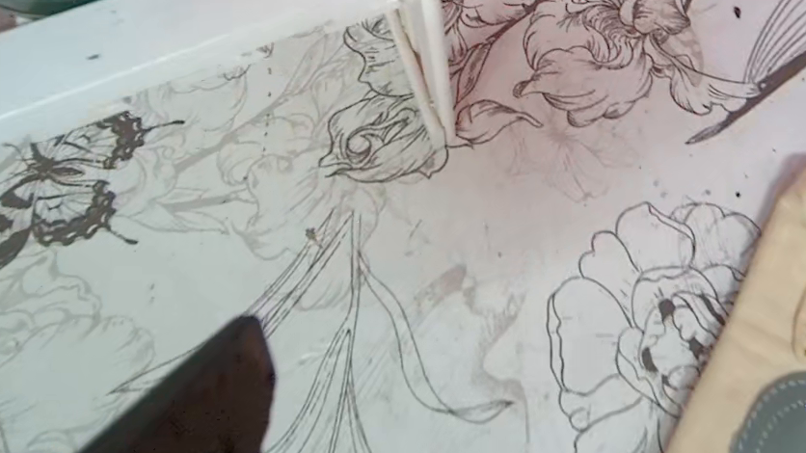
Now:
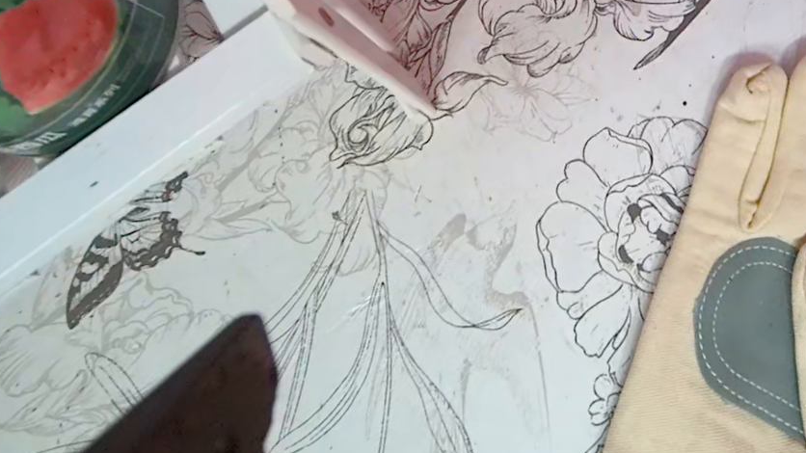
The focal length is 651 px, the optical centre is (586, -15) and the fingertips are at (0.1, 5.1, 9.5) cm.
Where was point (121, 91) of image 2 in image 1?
out of view
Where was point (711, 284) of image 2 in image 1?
[754, 418]
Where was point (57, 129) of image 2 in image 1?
out of view
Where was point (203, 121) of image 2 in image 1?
[255, 16]
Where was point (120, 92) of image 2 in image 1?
out of view
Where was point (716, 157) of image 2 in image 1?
[773, 263]
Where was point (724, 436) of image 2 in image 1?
out of view
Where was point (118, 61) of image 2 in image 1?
out of view
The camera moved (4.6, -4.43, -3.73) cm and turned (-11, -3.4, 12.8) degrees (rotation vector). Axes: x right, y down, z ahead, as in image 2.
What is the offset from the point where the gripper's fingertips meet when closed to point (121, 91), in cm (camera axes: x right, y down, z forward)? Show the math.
In image 1: out of view, so can't triangulate
Depth ≈ 19.4 cm
Right of the camera ≈ -13.9 cm
Down from the camera ≈ 2.9 cm
From the fingertips = (right, down, depth) − fingertips = (-13.9, 2.9, 19.4) − (0.1, 5.1, 9.5) = (-14.0, -2.2, 9.9) cm
Is that point where the fingertips would close? no
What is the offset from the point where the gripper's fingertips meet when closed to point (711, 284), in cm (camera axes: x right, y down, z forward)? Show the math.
In image 1: (754, 418)
Lens distortion: small
Without the rotation = (754, 418) rotated by (11, 3.4, -12.8) degrees = (850, 217)
Disparity in x = 850 − 711 = 139 px
Pixels from centre = 850 − 586 = 264 px
Depth = (focal length × move right − pixels from centre × move ahead) / disparity = (651 × 4.6 − 264 × (-3.73)) / 139 = (2994.6 − (-984.72)) / 139 = 3979.32 / 139 = 28.6 cm
Right of the camera ≈ 5.5 cm
Down from the camera ≈ 12.3 cm
From the fingertips = (right, down, depth) − fingertips = (5.5, 12.3, 28.6) − (0.1, 5.1, 9.5) = (5.4, 7.2, 19.1) cm
Is that point where the fingertips would close? no
